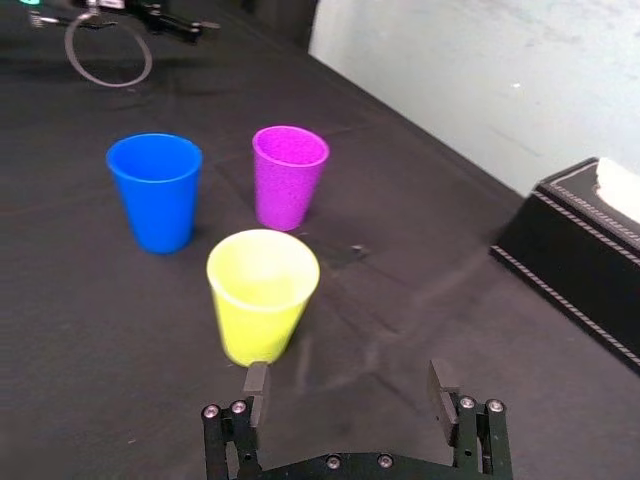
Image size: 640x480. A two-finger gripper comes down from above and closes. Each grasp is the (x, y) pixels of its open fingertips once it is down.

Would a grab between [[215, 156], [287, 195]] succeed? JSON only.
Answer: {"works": false, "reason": "finger_hits_object"}

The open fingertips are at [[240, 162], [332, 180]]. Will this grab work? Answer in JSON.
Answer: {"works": true}

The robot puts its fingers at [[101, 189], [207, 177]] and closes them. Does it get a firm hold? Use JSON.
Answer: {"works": true}

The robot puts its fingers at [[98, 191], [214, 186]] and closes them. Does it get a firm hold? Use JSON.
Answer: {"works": true}

